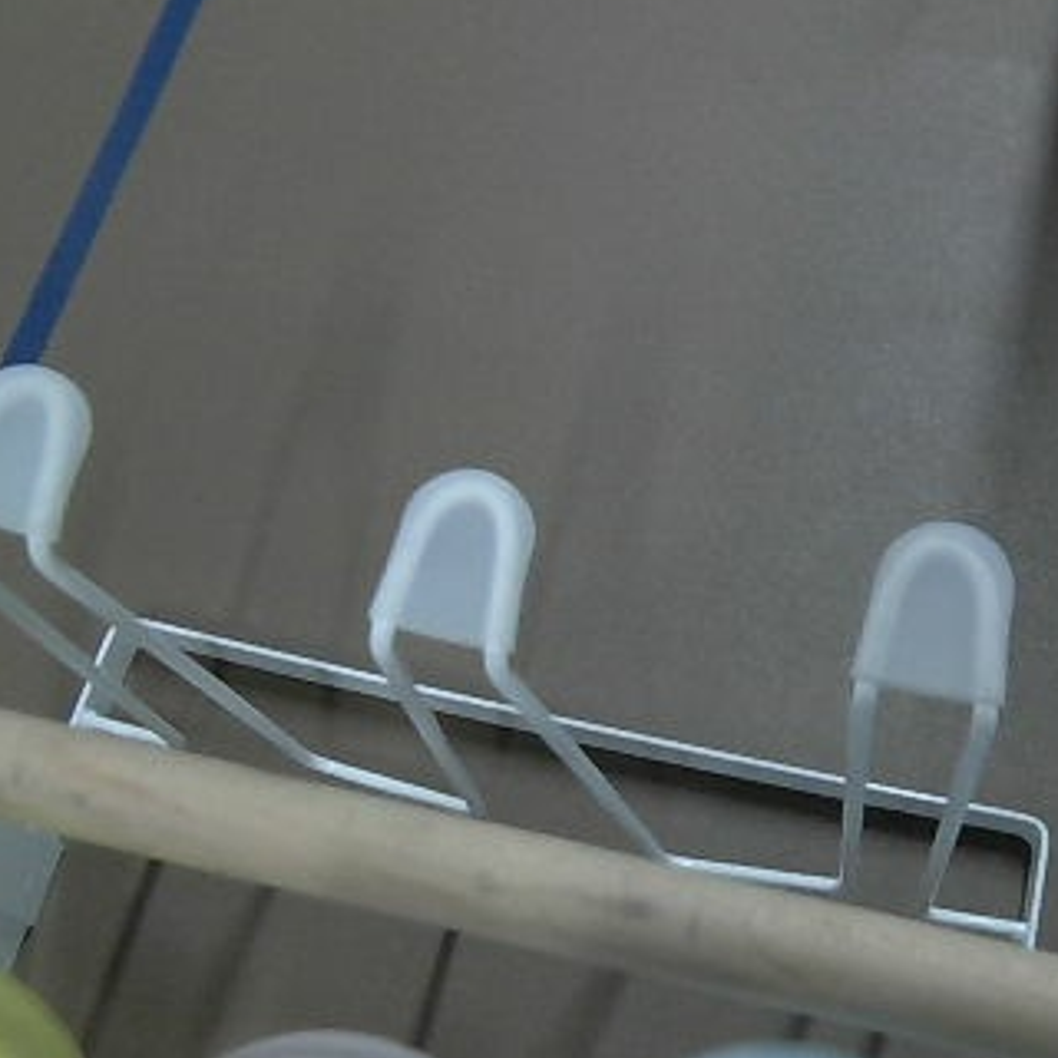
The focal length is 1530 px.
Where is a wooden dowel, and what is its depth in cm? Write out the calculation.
Position in the image: (520, 887)
Edge pixels: (400, 913), (424, 810)
Apparent span = √((424 - 400)² + (913 - 810)²) = 106 px
Physical span ≈ 1.3 cm
Distance from the camera = focal length · physical span / apparent span = 1530 · 1.3 / 106 = 18.8 cm
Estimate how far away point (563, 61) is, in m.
0.436
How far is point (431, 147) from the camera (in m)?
0.427
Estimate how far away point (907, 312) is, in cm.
40.8
